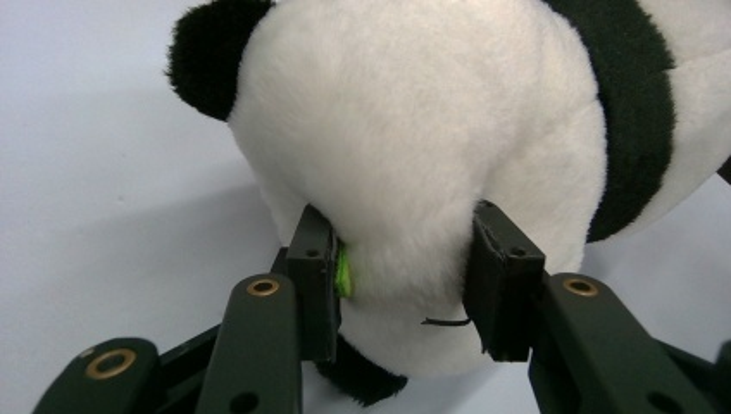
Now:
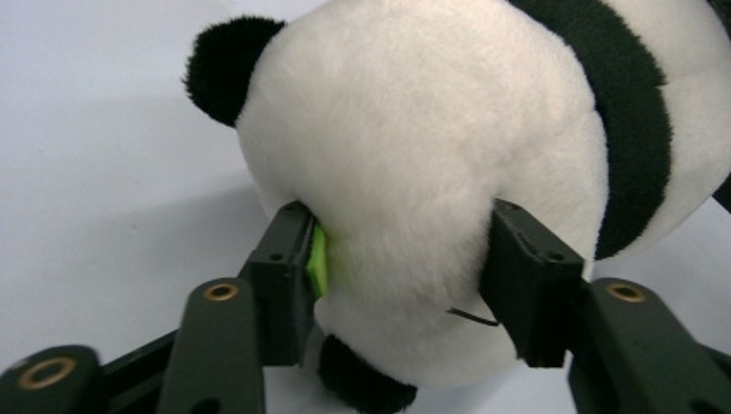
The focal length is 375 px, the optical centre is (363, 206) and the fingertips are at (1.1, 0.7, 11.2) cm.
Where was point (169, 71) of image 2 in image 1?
[148, 61]
